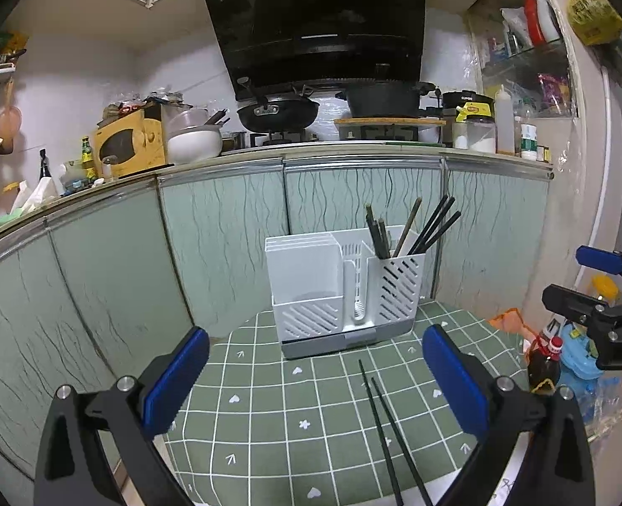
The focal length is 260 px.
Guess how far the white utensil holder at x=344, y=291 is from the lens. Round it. 38 centimetres
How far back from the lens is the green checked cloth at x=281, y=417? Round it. 30 centimetres
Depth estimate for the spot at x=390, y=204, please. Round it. 69 centimetres
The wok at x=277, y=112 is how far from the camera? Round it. 80 centimetres
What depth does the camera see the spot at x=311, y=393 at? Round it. 33 centimetres
